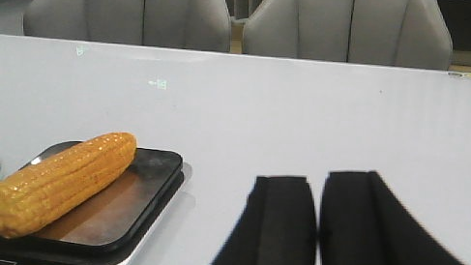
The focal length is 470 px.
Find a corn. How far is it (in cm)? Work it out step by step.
Location: (42, 191)
Endpoints: (52, 156), (77, 205)
Size in the image = sqrt((77 - 52)^2 + (205 - 156)^2) = 55 px
Physical size ≈ 4.3 cm
Depth = focal length * physical size / size in the image = 470 * 4.3 / 55 = 36.7 cm
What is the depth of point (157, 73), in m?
0.793
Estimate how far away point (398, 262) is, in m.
0.083
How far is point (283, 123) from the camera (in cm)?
63.4
